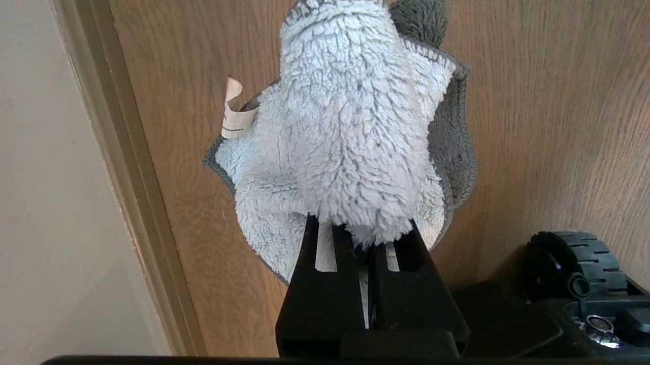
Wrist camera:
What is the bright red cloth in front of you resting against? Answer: The cloth is whitish and grey, not red; it's against a wood-grain surface.
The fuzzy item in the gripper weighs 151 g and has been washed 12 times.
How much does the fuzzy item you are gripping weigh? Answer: It weighs 151 g.
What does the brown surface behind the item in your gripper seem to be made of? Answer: It seems to be made of wood, or a material with a wood-grain finish.
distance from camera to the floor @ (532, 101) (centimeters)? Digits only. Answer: 41.8
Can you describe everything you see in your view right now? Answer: Black gripper fingers are holding a fluffy whitish cloth with a grey side and a small tag. Behind it is a brown wood-grain surface, with a strip of trim and a plain pale surface on the left. At the lower right there is a black object with a ridged, wheel-like part.
